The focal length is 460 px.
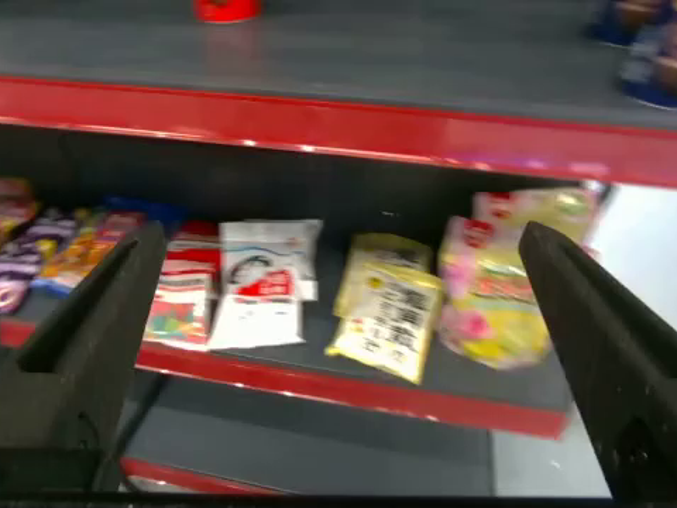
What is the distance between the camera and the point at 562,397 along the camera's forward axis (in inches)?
26.49

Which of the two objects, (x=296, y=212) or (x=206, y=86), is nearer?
(x=206, y=86)

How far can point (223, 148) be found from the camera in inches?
31.18

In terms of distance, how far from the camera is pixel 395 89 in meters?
0.384

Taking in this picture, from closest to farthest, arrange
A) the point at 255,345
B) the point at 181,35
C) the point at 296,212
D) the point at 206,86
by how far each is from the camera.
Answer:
the point at 206,86
the point at 181,35
the point at 255,345
the point at 296,212

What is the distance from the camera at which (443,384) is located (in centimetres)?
67.5

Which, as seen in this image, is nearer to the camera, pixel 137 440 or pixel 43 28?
pixel 43 28

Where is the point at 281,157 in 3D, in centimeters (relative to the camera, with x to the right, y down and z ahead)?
(-9.7, -16.4, 79.0)

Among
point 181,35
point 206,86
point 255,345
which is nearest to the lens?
point 206,86

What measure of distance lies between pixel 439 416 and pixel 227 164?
1.757 feet

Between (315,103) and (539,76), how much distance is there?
0.644 ft

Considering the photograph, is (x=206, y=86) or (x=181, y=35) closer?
(x=206, y=86)

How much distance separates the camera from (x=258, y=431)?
1026 millimetres

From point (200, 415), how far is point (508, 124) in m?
0.932

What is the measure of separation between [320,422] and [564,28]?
2.825 feet

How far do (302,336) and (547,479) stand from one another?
71.9cm

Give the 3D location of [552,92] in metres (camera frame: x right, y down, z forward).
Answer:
(0.171, -0.130, 0.388)

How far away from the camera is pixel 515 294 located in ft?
2.068

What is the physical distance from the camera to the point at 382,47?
1.506 ft

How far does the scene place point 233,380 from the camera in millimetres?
699

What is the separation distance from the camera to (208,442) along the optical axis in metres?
1.006

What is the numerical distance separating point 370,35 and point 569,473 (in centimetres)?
103.8

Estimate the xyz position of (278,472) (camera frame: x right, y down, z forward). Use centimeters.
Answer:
(-12.7, 46.2, 97.8)
